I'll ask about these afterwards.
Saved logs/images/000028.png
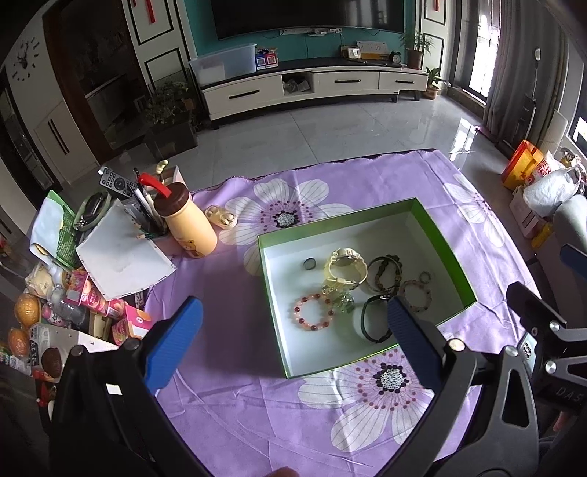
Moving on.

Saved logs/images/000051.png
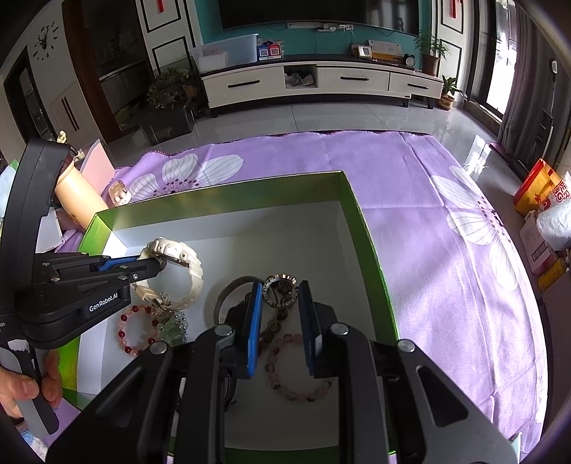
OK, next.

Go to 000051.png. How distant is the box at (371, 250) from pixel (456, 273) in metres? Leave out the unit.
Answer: 0.144
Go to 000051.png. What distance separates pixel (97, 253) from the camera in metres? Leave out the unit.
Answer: 0.186
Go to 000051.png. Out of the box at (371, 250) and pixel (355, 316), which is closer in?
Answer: box at (371, 250)
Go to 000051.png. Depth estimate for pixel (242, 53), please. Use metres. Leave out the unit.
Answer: 1.151
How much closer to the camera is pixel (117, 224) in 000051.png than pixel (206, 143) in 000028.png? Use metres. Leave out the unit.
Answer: 1.316
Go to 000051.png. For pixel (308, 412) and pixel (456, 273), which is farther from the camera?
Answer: pixel (456, 273)
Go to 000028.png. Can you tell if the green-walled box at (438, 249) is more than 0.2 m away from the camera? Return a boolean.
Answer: true
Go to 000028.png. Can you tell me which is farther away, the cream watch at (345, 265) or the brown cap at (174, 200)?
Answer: cream watch
